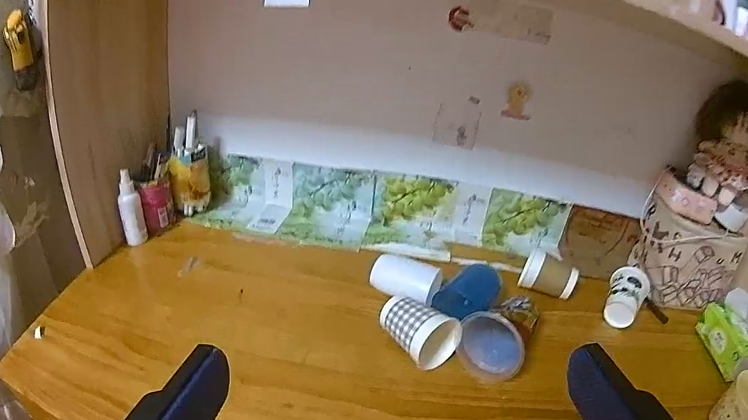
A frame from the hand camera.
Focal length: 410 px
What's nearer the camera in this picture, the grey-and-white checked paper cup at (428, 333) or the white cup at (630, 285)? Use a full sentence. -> Weighing the grey-and-white checked paper cup at (428, 333) against the white cup at (630, 285) for camera distance, the nearer is the grey-and-white checked paper cup.
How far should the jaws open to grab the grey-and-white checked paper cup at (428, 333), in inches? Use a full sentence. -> The width of the grey-and-white checked paper cup at (428, 333) is 2.3 inches.
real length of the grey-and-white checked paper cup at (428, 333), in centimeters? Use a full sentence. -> The maximum extent of the grey-and-white checked paper cup at (428, 333) is roughly 10.1 centimeters.
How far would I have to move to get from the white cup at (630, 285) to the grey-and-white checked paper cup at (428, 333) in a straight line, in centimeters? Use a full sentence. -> A string stretched from the white cup at (630, 285) to the grey-and-white checked paper cup at (428, 333) would measure 35.3 centimeters.
